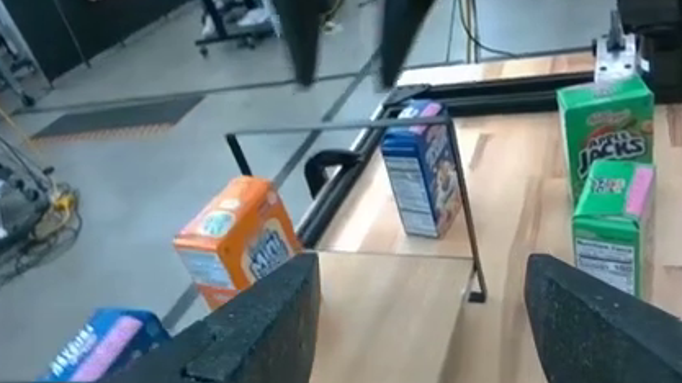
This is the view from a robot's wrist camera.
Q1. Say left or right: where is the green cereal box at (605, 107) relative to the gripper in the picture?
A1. right

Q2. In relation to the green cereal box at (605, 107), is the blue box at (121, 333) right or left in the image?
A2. left

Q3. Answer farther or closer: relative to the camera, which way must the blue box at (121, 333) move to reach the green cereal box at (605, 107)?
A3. farther

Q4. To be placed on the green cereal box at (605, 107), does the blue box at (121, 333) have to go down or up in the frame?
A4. up

